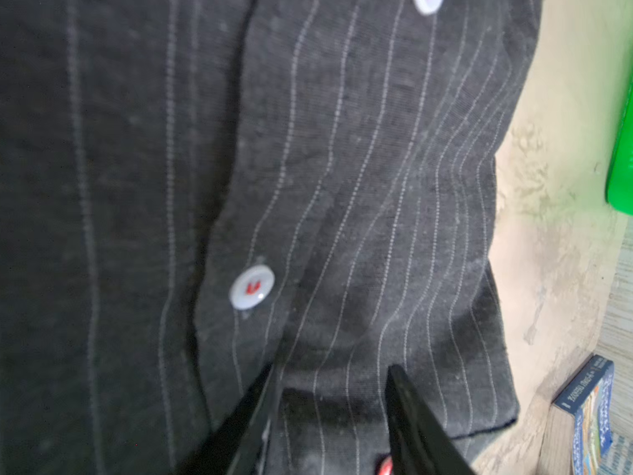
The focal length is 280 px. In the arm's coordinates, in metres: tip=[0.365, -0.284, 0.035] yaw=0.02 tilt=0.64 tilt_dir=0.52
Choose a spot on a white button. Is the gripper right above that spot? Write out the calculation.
White button: pixel (251, 286)
Where the gripper would land: (320, 373)
Error right in the image: about -0.023 m
Error up in the image: about 0.035 m
Image right, in the arm's axes = (cos(yaw), sin(yaw)) = (cos(0.02), sin(0.02)) = (1.000, 0.020)
Image up, in the arm's axes = (-sin(yaw), cos(yaw)) = (-0.020, 1.000)
Move = error right * image right + error up * image up = -0.023 * (1.000, 0.020) + 0.035 * (-0.020, 1.000) = (-0.024, 0.035) m
Target = tip + move = (0.365, -0.284) + (-0.024, 0.035) = (0.341, -0.249) m
Length of the move = sqrt((-0.024)^2 + 0.035^2) = 0.042 m
Lined up (within 0.02 m)? 0.042 >= 0.02, so no
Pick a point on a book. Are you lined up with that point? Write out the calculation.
Book: pixel (577, 440)
Where the gripper would land: (320, 373)
Error right in the image: about 0.372 m
Error up in the image: about -0.242 m
Image right, in the arm's axes = (cos(yaw), sin(yaw)) = (cos(0.02), sin(0.02)) = (1.000, 0.020)
Image up, in the arm's axes = (-sin(yaw), cos(yaw)) = (-0.020, 1.000)
Move = error right * image right + error up * image up = 0.372 * (1.000, 0.020) + (-0.242) * (-0.020, 1.000) = (0.377, -0.235) m
Target = tip + move = (0.365, -0.284) + (0.377, -0.235) = (0.742, -0.519) m
Length of the move = sqrt(0.377^2 + (-0.235)^2) = 0.444 m
Lined up (within 0.02 m)? 0.444 >= 0.02, so no
